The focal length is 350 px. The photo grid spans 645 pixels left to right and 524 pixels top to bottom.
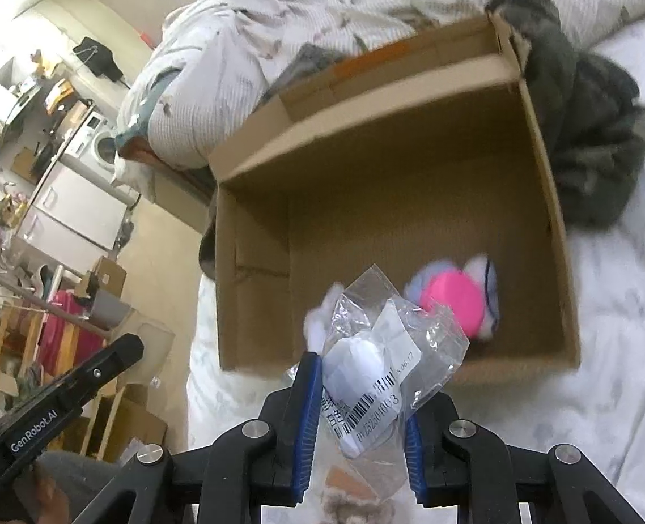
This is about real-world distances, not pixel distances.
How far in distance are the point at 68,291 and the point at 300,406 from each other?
2.572 metres

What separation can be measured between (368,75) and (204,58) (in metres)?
0.412

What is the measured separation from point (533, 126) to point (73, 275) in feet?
8.831

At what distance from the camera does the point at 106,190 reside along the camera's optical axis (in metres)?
2.470

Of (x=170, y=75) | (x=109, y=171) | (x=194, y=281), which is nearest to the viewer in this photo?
(x=170, y=75)

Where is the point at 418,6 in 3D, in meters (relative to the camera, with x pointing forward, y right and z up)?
(0.382, 0.123, 0.365)

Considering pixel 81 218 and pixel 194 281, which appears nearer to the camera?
pixel 194 281

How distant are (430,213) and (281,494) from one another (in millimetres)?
282

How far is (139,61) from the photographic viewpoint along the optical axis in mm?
2728

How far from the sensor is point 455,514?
0.667 feet

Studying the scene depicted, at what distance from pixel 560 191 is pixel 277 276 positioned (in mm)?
293

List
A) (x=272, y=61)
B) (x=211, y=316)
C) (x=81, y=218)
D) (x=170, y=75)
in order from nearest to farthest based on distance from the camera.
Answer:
(x=211, y=316) < (x=272, y=61) < (x=170, y=75) < (x=81, y=218)

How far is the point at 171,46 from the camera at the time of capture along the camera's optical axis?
2.531 feet

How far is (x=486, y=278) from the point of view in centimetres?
23.3

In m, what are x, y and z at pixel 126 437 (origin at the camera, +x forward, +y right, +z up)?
(0.983, -0.716, -0.605)

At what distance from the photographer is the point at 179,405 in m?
1.178

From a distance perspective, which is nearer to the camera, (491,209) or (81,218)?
(491,209)

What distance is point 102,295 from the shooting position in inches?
64.58

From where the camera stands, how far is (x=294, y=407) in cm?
8.9

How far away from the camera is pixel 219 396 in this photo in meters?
0.400

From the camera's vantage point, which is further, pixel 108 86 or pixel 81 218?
pixel 108 86

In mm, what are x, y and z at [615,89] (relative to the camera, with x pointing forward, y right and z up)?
(193, 246, 156)

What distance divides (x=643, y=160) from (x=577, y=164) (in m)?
0.069
